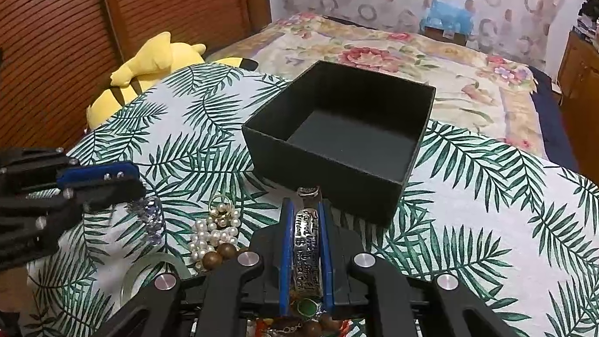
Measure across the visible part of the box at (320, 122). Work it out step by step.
Real size ≈ 14.6 cm
Edges: (268, 101), (415, 160)
Size in pixels = √((415 - 268)² + (160 - 101)²) = 158 px
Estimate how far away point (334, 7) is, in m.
1.987
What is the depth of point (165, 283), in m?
0.063
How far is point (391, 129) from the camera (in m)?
0.269
